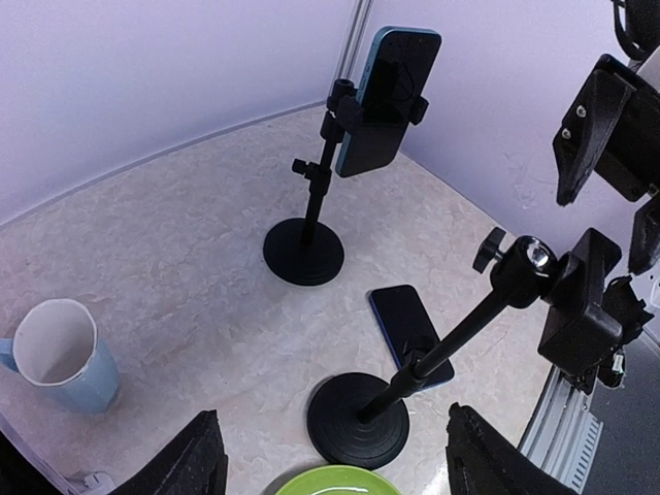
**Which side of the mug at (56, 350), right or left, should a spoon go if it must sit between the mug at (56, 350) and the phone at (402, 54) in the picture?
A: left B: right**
B

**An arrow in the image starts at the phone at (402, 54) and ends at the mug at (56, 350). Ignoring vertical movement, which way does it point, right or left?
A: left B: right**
A

